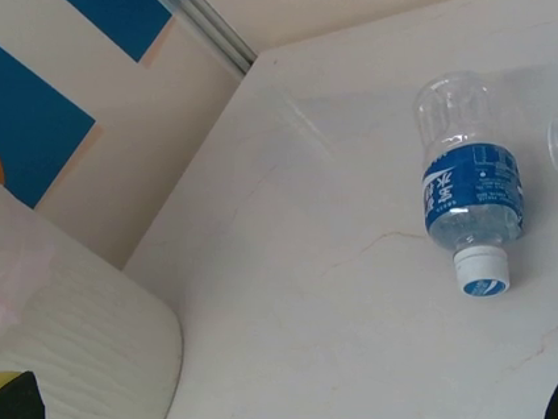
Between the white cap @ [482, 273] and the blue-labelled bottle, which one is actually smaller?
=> white cap
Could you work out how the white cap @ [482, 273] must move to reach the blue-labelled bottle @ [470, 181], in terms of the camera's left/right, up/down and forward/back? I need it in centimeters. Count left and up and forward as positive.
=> [+0.2, +5.6, +1.5]
